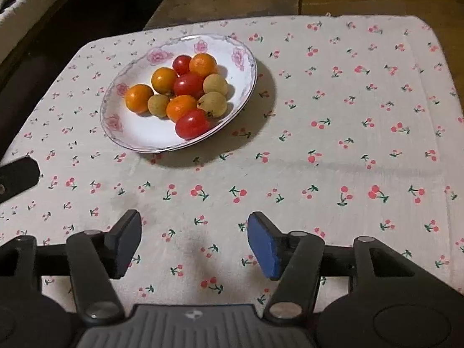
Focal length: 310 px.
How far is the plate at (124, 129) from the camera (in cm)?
35.0
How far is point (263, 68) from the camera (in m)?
0.360
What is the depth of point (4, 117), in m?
0.453
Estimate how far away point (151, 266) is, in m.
0.261
